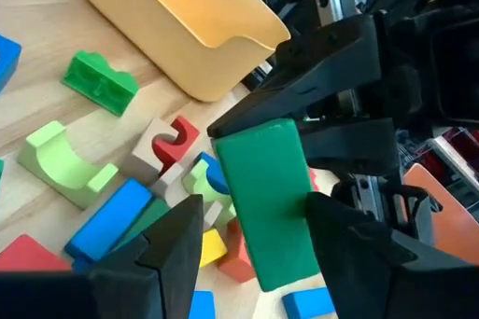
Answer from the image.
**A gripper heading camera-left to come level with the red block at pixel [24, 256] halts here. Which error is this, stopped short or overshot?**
stopped short

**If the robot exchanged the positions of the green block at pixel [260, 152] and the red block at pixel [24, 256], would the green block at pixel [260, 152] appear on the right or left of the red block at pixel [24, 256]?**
left

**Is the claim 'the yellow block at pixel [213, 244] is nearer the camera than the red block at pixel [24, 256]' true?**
no

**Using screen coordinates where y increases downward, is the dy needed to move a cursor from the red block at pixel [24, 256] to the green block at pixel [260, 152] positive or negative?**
negative

